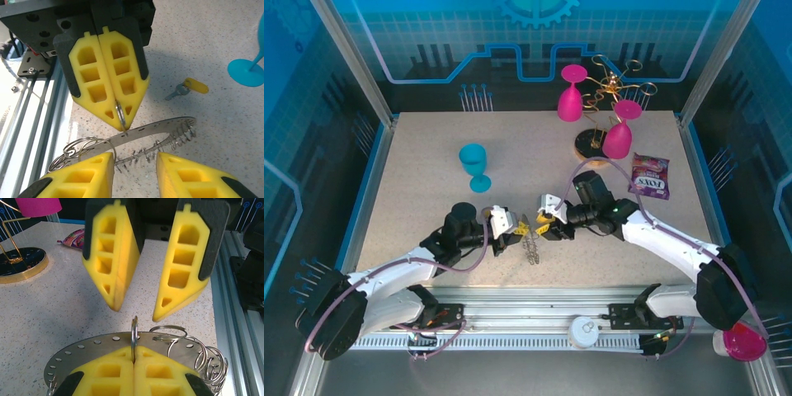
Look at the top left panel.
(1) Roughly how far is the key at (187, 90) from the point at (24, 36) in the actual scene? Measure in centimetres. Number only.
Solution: 27.3
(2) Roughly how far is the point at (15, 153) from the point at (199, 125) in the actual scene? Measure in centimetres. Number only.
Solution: 30.5
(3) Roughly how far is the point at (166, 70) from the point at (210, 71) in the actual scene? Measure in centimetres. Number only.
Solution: 9.1
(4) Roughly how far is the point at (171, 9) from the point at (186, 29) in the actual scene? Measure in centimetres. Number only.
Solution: 10.0
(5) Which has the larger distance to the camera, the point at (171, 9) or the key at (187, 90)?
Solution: point at (171, 9)
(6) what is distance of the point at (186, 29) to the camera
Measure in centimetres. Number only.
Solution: 41.0
